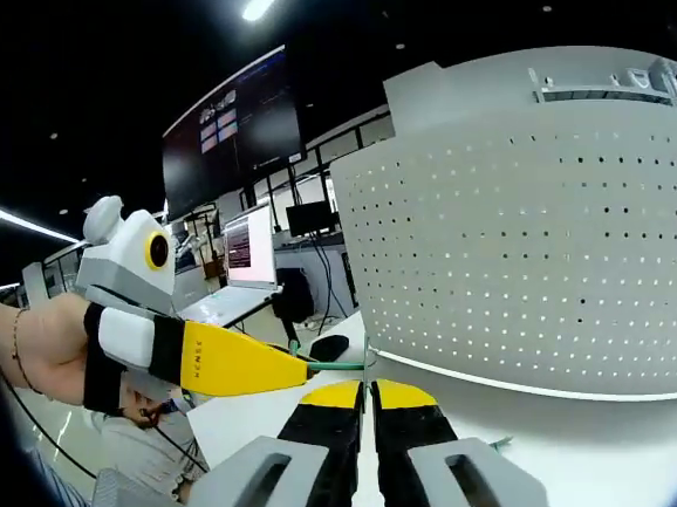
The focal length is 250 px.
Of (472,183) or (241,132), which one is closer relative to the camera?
(472,183)

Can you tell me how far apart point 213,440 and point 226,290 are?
595mm

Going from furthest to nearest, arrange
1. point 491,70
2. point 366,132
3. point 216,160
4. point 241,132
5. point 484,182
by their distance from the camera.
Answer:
1. point 366,132
2. point 491,70
3. point 216,160
4. point 241,132
5. point 484,182

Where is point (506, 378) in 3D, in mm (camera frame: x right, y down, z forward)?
(238, 180, 261)

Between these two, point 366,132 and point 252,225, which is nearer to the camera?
point 252,225

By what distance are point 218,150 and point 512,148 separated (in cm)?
69.4

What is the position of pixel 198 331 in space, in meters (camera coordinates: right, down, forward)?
(-0.066, 0.035, 0.098)

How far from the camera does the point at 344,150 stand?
424.0 cm

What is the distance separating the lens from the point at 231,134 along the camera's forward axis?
1.902 feet

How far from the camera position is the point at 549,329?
0.206 metres

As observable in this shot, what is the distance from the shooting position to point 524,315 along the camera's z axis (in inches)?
9.18

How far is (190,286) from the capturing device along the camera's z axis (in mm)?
3690

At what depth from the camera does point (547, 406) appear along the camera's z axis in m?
0.191

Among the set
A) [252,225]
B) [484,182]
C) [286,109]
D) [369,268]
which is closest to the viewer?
[484,182]

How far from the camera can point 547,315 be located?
0.207m

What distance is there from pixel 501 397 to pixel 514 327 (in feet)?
0.371

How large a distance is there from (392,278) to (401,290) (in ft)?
0.079

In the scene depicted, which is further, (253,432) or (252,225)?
(252,225)

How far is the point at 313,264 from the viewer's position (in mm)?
2463

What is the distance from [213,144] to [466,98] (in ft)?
8.800

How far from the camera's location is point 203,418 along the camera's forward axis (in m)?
0.337

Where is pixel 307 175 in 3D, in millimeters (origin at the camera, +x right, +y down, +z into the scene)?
(-662, -1626, 4948)

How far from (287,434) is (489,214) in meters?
0.280
